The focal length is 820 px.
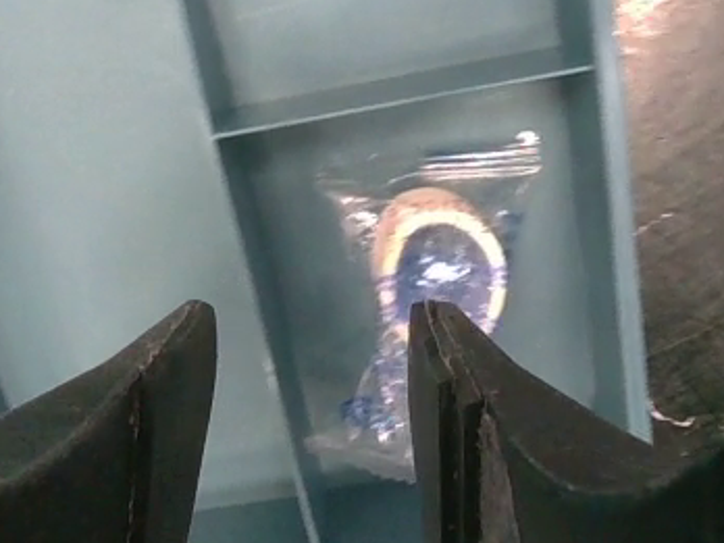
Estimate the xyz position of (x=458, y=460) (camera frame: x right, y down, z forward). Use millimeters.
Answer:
(12, 23, 102)

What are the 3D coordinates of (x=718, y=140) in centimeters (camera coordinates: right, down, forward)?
(8.0, -3.0, 18.3)

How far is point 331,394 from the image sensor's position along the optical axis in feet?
0.68

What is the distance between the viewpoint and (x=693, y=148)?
0.602ft

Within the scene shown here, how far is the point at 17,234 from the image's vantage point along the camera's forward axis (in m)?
0.19

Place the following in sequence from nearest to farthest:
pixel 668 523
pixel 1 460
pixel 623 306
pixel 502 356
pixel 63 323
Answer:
pixel 668 523 < pixel 1 460 < pixel 502 356 < pixel 623 306 < pixel 63 323

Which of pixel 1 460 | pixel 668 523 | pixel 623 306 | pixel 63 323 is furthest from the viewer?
pixel 63 323

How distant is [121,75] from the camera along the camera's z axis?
17.6 centimetres

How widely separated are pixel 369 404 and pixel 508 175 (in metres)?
0.06

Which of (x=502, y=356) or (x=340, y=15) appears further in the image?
(x=340, y=15)

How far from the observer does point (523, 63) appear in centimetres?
16.6

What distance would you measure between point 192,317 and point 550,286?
3.69 inches

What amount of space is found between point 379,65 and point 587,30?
0.150ft

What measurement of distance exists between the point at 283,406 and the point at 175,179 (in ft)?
0.19

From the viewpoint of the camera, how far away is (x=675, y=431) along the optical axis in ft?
0.70

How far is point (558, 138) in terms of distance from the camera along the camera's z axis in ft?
0.59

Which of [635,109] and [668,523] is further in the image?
[635,109]

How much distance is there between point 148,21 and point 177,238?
0.05 m

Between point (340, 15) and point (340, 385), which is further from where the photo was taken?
point (340, 385)

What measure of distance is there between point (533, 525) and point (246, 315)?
13.9 centimetres

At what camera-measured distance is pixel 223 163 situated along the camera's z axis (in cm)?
16.4

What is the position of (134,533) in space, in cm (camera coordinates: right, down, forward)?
(-2.7, 3.1, 9.7)

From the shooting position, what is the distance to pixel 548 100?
177mm
